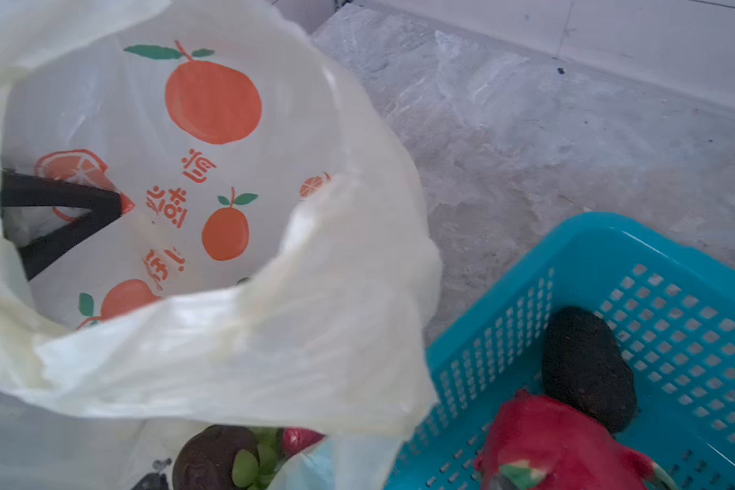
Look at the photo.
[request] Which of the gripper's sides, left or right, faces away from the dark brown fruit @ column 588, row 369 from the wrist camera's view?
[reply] left
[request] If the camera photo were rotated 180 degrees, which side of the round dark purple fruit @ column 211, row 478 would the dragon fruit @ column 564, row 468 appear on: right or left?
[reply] left
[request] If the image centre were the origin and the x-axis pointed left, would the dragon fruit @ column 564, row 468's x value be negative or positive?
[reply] negative
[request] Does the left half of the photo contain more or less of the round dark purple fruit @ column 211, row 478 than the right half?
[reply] more
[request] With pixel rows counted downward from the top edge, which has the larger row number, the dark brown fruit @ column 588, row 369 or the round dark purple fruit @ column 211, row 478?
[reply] the round dark purple fruit
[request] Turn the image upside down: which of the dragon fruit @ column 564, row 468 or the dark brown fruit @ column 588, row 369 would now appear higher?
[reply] the dragon fruit
